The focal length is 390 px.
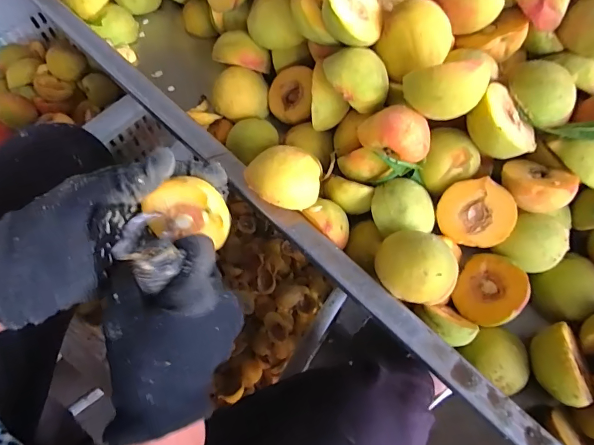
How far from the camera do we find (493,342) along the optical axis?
328 millimetres

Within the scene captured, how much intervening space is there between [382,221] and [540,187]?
0.12 metres

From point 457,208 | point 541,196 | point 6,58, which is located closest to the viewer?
point 541,196

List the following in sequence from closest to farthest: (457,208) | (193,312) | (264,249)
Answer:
(193,312) < (457,208) < (264,249)

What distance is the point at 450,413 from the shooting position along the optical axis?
30.47 inches

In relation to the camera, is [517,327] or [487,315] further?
[517,327]

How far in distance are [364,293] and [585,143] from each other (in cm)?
22.0

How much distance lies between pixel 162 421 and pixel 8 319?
123 mm

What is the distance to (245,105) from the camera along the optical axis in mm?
412

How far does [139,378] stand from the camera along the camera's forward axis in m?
0.23

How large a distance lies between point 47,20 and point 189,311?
0.80 m

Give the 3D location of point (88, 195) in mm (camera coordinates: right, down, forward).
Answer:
(-139, -18, 263)

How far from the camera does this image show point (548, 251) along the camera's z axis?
12.89 inches

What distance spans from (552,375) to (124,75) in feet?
1.53

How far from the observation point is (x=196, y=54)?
0.63 metres

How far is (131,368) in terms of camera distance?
234mm

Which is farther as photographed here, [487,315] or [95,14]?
[95,14]

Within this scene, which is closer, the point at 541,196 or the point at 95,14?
the point at 541,196

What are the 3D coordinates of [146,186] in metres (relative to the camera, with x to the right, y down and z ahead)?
(-0.107, -0.026, 0.280)

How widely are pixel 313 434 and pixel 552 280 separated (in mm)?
251

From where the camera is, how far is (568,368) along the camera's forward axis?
0.30 m

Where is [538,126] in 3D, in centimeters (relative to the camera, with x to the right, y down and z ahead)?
(20.9, -8.3, 34.1)

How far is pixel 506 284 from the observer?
33.3 centimetres
